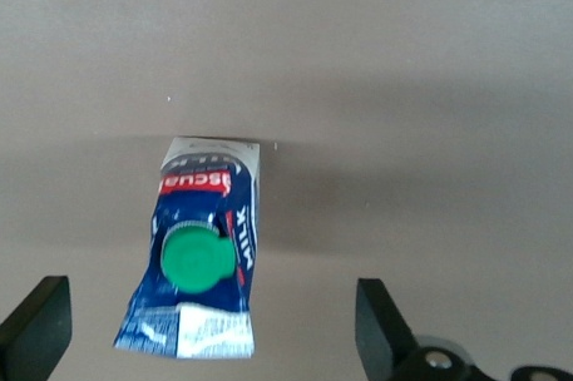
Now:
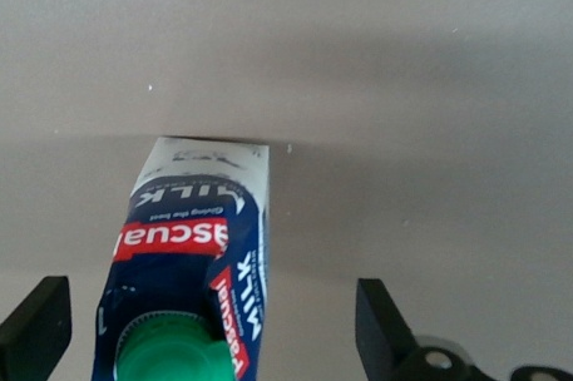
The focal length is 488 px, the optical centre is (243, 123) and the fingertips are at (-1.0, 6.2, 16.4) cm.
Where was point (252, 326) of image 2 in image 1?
[246, 260]
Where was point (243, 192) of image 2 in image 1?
[241, 164]
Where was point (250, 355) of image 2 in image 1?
[245, 278]
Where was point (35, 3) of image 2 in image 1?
[83, 34]
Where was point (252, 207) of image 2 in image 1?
[247, 175]
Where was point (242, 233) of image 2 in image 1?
[239, 187]
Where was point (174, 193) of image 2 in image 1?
[194, 161]
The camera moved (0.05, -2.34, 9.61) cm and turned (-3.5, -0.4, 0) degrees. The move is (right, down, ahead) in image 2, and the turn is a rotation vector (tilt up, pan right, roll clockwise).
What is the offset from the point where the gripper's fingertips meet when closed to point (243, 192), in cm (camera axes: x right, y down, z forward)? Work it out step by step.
In image 1: (241, 164)
Lens distortion: small
With the camera's turn undone = (241, 164) rotated by (3.5, 0.4, 0) degrees = (244, 134)
Parallax in y = 134 - 192 = -58 px
Pixels from centre = 134 - 123 = 11 px
Depth = (focal length * move down - pixels from centre * move ahead) / parallax = (488 * (-2.34) - 11 * 9.61) / (-58) = (-1141.92 - 105.71) / (-58) = -1247.63 / (-58) = 21.5 cm
Right of the camera = (x - centre x) * depth / focal length = (243 - 243) * 21.5 / 488 = 0.0 cm
Down from the camera = (y - centre y) * depth / focal length = (192 - 123) * 21.5 / 488 = 3.0 cm
From the fingertips = (right, down, depth) - fingertips = (0.0, 3.0, 21.5) - (-1.0, 6.2, 16.4) = (1.0, -3.2, 5.1) cm
Between the fingers? no
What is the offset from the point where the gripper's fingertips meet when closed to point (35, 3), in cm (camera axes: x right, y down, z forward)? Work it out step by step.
In image 1: (83, 34)
Lens distortion: small
With the camera's turn undone = (83, 34) rotated by (3.5, 0.4, 0) degrees = (85, 3)
Parallax in x = 85 - 35 = 50 px
Pixels from centre = 85 - 243 = -158 px
Depth = (focal length * move right - pixels from centre * move ahead) / parallax = (488 * 0.05 - (-158) * 9.61) / 50 = (24.4 - (-1518.38)) / 50 = 1542.78 / 50 = 30.9 cm
Right of the camera = (x - centre x) * depth / focal length = (35 - 243) * 30.9 / 488 = -13.2 cm
Down from the camera = (y - centre y) * depth / focal length = (3 - 123) * 30.9 / 488 = -7.6 cm
From the fingertips = (right, down, depth) - fingertips = (-13.2, -7.6, 30.9) - (-1.0, 6.2, 16.4) = (-12.2, -13.8, 14.5) cm
Between the fingers? no
